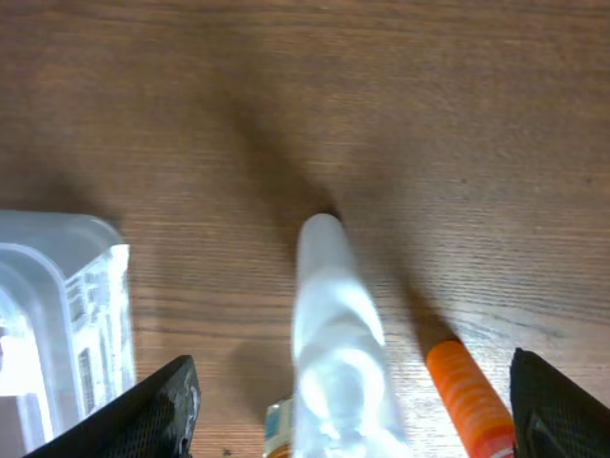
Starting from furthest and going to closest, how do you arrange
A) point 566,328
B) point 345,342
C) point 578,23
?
point 566,328
point 578,23
point 345,342

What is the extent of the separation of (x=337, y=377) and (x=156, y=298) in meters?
0.157

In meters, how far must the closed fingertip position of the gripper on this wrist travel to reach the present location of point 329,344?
0.026

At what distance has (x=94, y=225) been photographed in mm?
218

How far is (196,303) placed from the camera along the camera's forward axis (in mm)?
242

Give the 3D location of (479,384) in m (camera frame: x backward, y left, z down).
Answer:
(-0.207, -0.091, 0.081)

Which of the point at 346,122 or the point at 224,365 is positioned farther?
the point at 224,365

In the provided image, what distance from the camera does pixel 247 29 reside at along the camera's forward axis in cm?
20.5

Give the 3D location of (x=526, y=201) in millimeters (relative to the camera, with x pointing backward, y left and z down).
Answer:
(-225, -127, -16)

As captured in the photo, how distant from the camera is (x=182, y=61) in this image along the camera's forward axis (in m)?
0.209

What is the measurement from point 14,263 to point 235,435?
7.01 inches

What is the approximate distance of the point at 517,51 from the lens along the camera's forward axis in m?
0.206

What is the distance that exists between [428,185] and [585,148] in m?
0.091

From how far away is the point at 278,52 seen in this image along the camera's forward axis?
20.7 centimetres

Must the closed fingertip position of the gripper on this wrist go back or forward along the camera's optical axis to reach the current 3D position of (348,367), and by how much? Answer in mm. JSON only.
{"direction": "forward", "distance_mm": 20}

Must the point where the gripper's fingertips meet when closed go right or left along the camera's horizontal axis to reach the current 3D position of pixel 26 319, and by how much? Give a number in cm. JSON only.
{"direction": "left", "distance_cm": 9.6}

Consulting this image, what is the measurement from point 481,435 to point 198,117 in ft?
0.669

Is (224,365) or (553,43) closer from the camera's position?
(553,43)

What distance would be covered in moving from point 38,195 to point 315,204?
144 mm

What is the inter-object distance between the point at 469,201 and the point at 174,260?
0.551 ft

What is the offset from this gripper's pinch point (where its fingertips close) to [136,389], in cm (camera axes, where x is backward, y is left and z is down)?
(1.7, 3.8, -0.5)

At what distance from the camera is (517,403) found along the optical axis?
0.087 meters

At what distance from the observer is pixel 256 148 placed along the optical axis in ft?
0.720

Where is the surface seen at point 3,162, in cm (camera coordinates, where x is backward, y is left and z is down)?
(-22.0, 15.2, -3.4)

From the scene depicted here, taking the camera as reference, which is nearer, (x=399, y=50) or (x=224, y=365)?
(x=399, y=50)

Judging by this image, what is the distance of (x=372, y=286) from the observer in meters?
0.239

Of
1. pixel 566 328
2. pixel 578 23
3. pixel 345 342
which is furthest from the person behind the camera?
pixel 566 328
